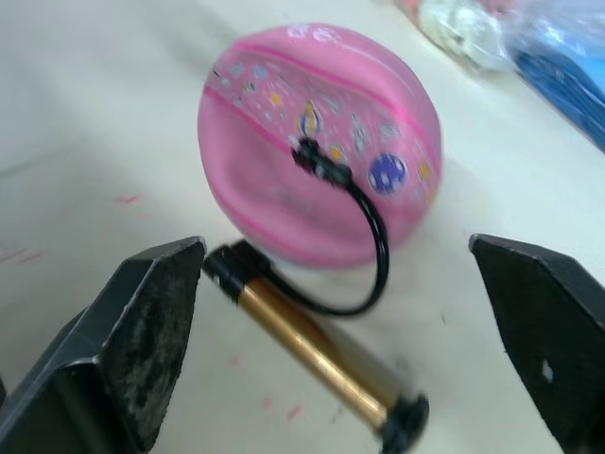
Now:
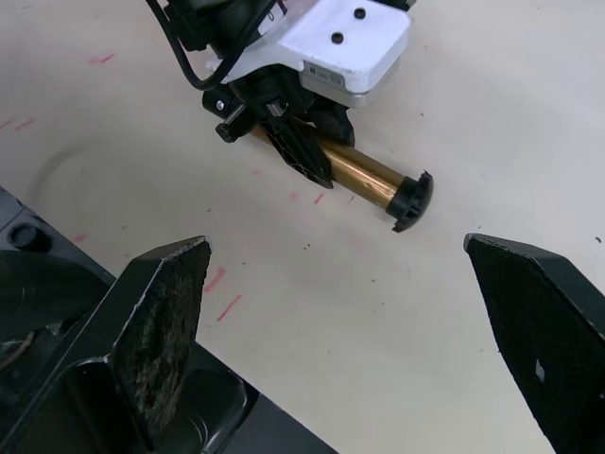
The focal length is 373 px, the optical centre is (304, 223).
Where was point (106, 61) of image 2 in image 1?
[130, 202]
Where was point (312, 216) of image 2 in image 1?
[282, 434]
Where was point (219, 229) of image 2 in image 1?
[175, 427]
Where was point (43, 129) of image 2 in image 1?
[47, 263]
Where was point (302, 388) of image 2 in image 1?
out of view
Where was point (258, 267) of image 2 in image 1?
out of view
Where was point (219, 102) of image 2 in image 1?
[215, 278]
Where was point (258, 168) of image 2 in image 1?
[239, 357]
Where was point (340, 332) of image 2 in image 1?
out of view
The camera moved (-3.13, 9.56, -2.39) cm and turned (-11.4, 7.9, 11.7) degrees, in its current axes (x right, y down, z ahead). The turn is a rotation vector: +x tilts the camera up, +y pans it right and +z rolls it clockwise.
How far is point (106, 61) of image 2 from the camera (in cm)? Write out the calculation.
In image 1: (130, 202)
Lens distortion: small
Without the rotation = (130, 202) rotated by (11.4, -7.9, -11.7) degrees = (49, 167)
Disparity in y = 167 − 61 = 106 px
Pixels from centre = 167 − 223 = -56 px
Depth = (focal length × move down − pixels from centre × move ahead) / disparity = (373 × 9.56 − (-56) × (-2.39)) / 106 = (3565.88 − 133.84) / 106 = 3432.04 / 106 = 32.4 cm
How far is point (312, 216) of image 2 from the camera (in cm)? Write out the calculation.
In image 1: (282, 434)
Lens distortion: small
Without the rotation = (282, 434) rotated by (11.4, -7.9, -11.7) degrees = (267, 352)
Disparity in y = 352 − 216 = 136 px
Pixels from centre = 352 − 223 = 129 px
Depth = (focal length × move down − pixels from centre × move ahead) / disparity = (373 × 9.56 − 129 × (-2.39)) / 136 = (3565.88 − (-308.31)) / 136 = 3874.19 / 136 = 28.5 cm
